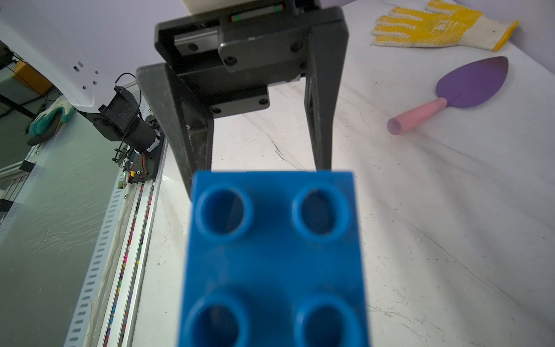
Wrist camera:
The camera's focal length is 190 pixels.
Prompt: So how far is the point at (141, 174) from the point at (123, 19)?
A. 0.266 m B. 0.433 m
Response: B.

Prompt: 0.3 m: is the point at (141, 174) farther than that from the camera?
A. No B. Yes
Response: B.

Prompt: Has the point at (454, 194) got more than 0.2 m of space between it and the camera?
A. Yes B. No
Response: A.

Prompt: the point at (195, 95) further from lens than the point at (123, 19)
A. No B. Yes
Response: A.

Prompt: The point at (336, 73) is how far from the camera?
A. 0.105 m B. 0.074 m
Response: A.

